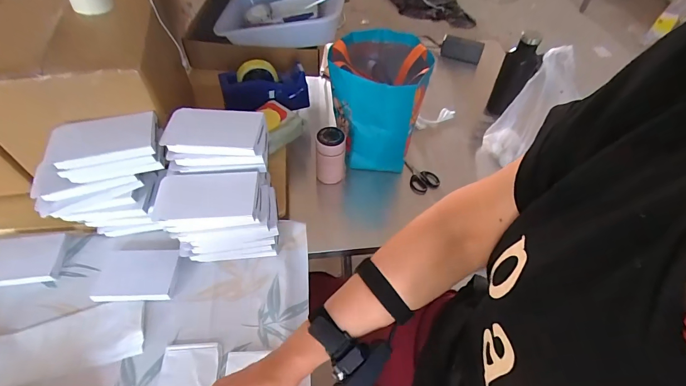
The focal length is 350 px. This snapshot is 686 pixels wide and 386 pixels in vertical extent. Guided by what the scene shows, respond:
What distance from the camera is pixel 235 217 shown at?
533mm

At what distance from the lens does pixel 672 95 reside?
0.20 meters

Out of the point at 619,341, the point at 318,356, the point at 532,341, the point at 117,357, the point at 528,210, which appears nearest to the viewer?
the point at 619,341

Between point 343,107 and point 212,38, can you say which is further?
point 212,38

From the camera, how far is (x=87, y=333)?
54.6 centimetres

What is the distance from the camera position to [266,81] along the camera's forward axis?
845mm

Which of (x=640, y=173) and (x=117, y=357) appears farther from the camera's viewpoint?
(x=117, y=357)

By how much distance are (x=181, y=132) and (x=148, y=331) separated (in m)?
0.34

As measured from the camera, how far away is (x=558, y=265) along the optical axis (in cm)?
22.8

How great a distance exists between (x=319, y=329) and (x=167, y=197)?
0.34m

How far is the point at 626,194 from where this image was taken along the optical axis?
20.4cm

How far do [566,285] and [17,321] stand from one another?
0.76 metres

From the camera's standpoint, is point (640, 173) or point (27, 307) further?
point (27, 307)

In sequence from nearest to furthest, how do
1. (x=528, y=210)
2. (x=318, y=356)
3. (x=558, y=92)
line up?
1. (x=528, y=210)
2. (x=318, y=356)
3. (x=558, y=92)

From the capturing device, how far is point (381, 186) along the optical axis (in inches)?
34.89

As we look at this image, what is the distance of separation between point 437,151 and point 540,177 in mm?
671

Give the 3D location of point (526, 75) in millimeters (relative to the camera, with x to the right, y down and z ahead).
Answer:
(478, -306, 913)

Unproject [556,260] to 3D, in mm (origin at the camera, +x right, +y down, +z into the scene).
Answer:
(141, 44, 231)

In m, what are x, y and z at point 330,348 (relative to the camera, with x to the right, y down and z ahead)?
(-0.012, 0.155, 0.349)

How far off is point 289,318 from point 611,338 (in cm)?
47.6

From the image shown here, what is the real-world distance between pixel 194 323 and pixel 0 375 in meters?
0.27

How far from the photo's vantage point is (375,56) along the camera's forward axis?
2.743 ft

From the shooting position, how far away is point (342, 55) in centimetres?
77.1
